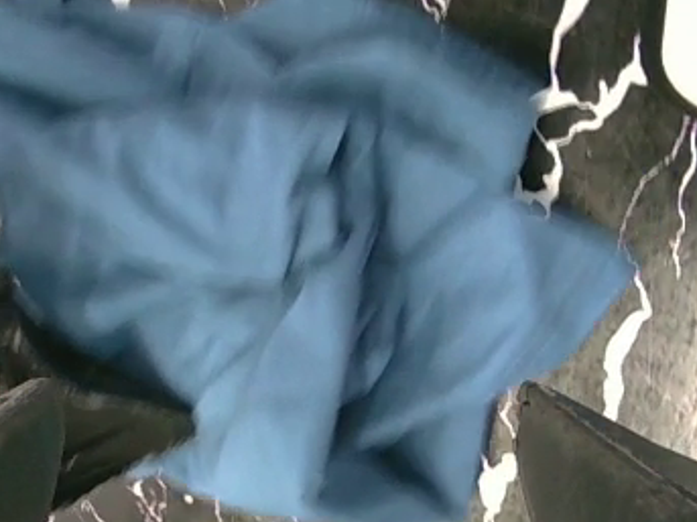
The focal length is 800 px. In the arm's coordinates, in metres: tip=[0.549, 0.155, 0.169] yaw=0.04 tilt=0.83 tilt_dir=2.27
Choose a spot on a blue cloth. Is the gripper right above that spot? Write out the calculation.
Blue cloth: at (277, 273)
Going straight down, the gripper lands at: (515, 273)
Offset right in the picture ~ -0.078 m
Offset up in the picture ~ -0.005 m
Picture right, in the arm's axes = (cos(yaw), sin(yaw)) = (cos(0.04), sin(0.04)) = (0.999, 0.040)
Picture up, in the arm's axes = (-sin(yaw), cos(yaw)) = (-0.040, 0.999)
Move = offset right * picture right + offset up * picture up = -0.078 * (0.999, 0.040) + (-0.005) * (-0.040, 0.999) = (-0.078, -0.008) m
New position = tip + move = (0.549, 0.155) + (-0.078, -0.008) = (0.471, 0.147) m
Distance to move = sqrt((-0.078)**2 + (-0.008)**2) = 0.078 m
Lined up (within 0.02 m)? 0.078 >= 0.02, so no
